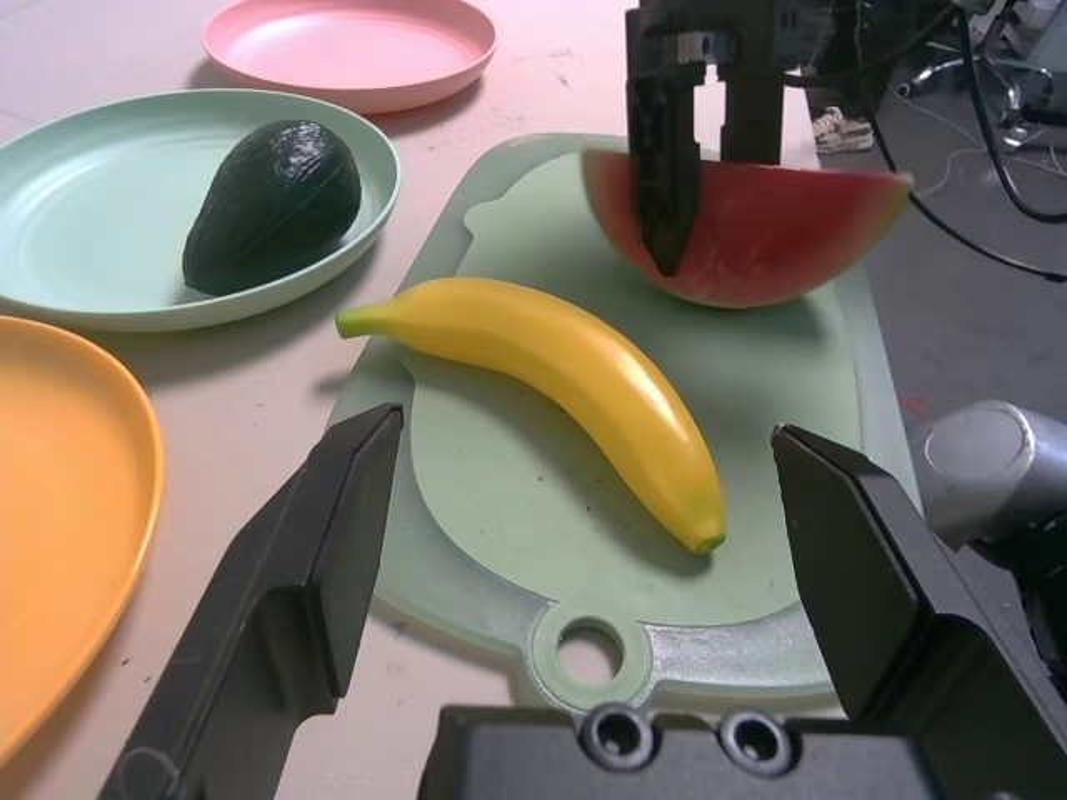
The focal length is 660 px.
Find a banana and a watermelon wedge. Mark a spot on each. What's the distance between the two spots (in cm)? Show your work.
Banana: at (497, 325), depth ≈ 25.6 cm
Watermelon wedge: at (776, 229), depth ≈ 26.1 cm
Difference across the image ≈ 11.8 cm
Depth difference = 26.1 - 25.6 = 0.5 cm
Straight-line distance = sqrt(difference across the image^2 + depth difference^2) = sqrt(11.8^2 + 0.5^2) = 11.8 cm
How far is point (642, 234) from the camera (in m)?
0.277
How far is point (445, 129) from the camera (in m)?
0.431
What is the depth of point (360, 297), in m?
0.308
